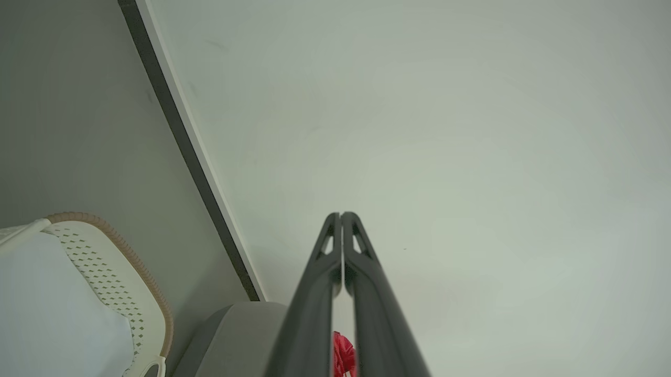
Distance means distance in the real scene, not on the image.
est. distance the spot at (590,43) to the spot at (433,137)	35.3 centimeters
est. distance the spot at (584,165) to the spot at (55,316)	109.6 centimeters
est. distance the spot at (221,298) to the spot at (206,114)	58.4 centimeters
